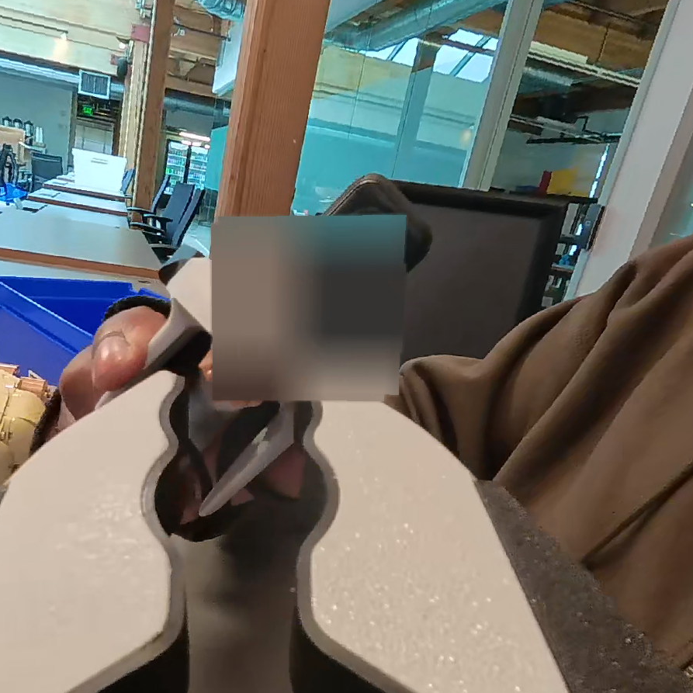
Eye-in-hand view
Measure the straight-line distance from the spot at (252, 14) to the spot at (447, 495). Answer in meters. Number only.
1.803
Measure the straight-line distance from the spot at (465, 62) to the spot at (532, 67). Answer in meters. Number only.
0.506
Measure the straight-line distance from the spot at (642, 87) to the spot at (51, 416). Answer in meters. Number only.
2.447
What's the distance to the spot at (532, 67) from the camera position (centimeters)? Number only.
456.5
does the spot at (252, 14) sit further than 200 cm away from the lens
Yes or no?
No
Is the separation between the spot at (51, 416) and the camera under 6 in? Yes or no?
No
